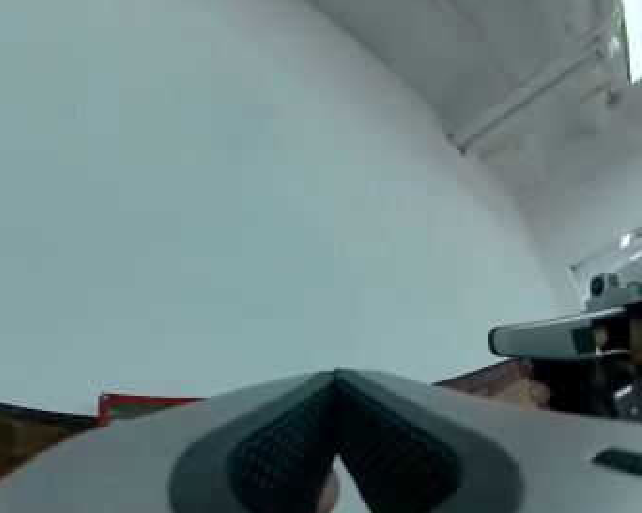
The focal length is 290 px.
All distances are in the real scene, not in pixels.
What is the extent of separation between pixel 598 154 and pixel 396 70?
265.7 cm

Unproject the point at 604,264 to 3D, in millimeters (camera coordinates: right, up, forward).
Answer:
(4778, -249, 3698)

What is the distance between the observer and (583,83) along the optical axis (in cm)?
160.0

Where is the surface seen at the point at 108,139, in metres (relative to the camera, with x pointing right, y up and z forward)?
(-0.299, 0.157, 0.336)

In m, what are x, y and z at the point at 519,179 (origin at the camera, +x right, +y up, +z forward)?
(2.216, 0.824, 2.749)

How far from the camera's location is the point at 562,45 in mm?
1455

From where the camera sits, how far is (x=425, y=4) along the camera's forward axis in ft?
3.856

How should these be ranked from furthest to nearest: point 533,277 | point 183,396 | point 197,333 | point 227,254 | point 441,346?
1. point 533,277
2. point 441,346
3. point 227,254
4. point 197,333
5. point 183,396

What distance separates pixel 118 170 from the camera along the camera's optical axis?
13.13 inches

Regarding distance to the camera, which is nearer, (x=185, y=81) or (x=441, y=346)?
(x=185, y=81)

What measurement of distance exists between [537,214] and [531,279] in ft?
5.045

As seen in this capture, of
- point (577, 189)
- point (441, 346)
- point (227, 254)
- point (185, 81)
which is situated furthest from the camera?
point (577, 189)

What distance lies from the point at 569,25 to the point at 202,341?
2.801 metres

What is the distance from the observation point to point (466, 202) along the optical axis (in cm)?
133.3

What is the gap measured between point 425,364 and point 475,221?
982mm

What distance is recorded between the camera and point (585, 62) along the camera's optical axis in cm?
116.6

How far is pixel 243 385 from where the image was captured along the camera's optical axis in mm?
344

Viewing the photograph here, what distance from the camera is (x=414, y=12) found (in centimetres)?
121.9

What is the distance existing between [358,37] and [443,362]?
5.358ft

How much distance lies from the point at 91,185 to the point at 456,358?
2.727ft

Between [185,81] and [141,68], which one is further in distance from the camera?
[185,81]

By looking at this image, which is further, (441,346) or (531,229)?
(531,229)

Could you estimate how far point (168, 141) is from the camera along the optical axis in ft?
1.307
